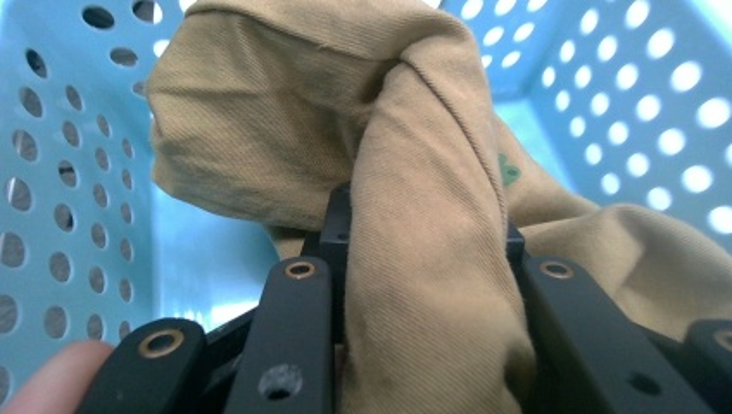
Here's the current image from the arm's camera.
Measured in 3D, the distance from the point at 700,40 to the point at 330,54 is 12 cm.
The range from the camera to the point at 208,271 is 16 cm.
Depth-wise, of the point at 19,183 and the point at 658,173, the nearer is the point at 19,183.
